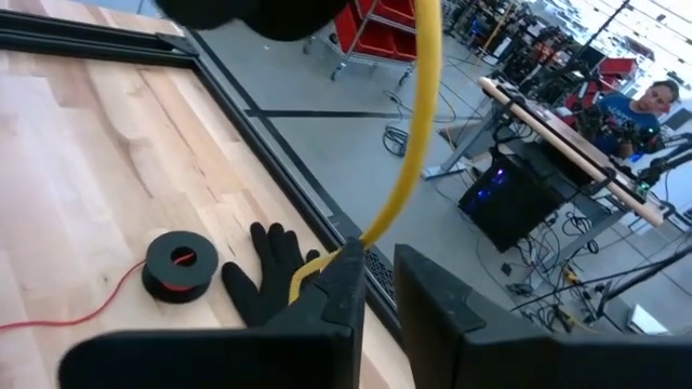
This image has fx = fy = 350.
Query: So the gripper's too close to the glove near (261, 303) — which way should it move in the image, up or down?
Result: Up
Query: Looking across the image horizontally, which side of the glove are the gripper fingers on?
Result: Right
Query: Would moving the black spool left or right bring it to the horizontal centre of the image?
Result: Right
